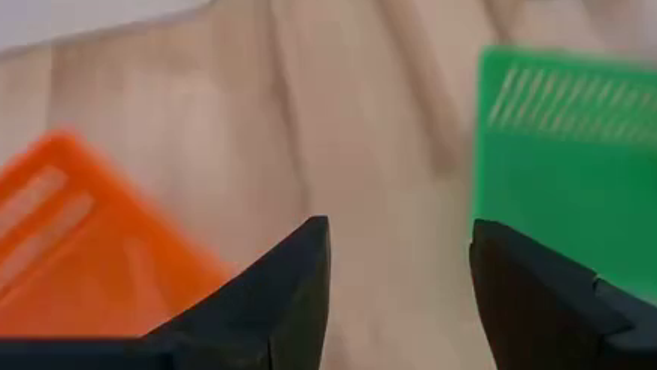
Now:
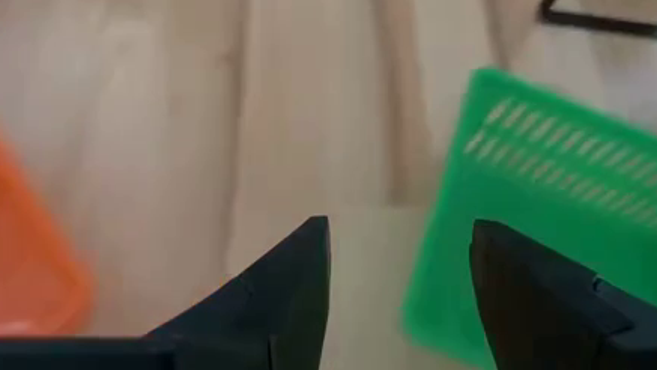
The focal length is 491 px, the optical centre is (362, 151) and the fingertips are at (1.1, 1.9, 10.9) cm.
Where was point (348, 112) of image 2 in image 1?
[382, 110]
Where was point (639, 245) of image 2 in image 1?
out of view
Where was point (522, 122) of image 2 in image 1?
[531, 86]
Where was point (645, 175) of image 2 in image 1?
[647, 103]
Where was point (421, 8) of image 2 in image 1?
[423, 7]
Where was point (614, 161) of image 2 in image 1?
[617, 98]
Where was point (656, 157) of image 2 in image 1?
[650, 86]
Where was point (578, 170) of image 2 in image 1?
[589, 114]
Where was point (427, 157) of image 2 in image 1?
[459, 132]
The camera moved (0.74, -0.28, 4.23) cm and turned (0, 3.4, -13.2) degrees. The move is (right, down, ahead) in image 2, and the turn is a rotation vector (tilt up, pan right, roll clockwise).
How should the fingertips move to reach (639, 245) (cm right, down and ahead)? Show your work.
Same point in image 1: out of view, so can't triangulate
Estimated depth ≈ 24.2 cm
Right of the camera ≈ 13.8 cm
Down from the camera ≈ 4.7 cm
From the fingertips = (right, down, depth) − fingertips = (13.8, 4.7, 24.2) − (1.1, 1.9, 10.9) = (12.7, 2.8, 13.3) cm
Would closing now pinch that exact spot? no
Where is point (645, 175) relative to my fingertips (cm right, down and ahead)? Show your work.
Same point in image 1: (647, 103)
Lens distortion: small
With the camera's turn undone = (647, 103) rotated by (0, -3.4, 13.2) degrees = (613, 165)
Shift in x = 613 − 645 = -32 px
Pixels from centre = 613 − 362 = 251 px
Depth = (focal length × move right − pixels from centre × move ahead) ÷ shift = (491 × 0.74 − 251 × 4.23) ÷ (-32) = (363.34 − 1061.73) ÷ (-32) = -698.39 ÷ (-32) = 21.8 cm
Right of the camera = (x − centre x) × depth ÷ focal length = (645 − 362) × 21.8 ÷ 491 = 12.6 cm
Down from the camera = (y − centre y) × depth ÷ focal length = (175 − 151) × 21.8 ÷ 491 = 1.1 cm
From the fingertips = (right, down, depth) − fingertips = (12.6, 1.1, 21.8) − (1.1, 1.9, 10.9) = (11.5, -0.8, 10.9) cm
Would closing now pinch that exact spot? no
